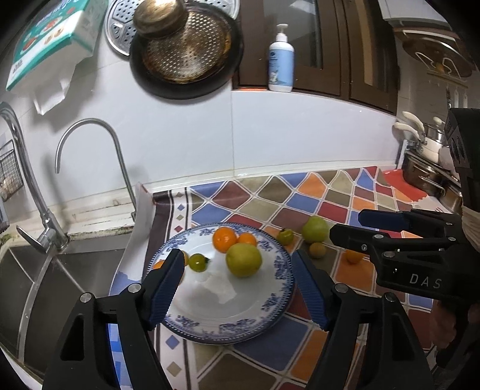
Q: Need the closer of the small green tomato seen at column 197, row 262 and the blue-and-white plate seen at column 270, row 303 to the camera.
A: blue-and-white plate
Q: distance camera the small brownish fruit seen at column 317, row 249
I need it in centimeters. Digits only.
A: 27.2
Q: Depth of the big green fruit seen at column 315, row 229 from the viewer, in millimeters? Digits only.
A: 284
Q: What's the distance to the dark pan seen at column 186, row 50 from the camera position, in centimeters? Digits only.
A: 23.8
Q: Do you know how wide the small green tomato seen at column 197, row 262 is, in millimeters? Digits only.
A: 30
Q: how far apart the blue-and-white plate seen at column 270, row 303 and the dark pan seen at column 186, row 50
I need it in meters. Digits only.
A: 0.426
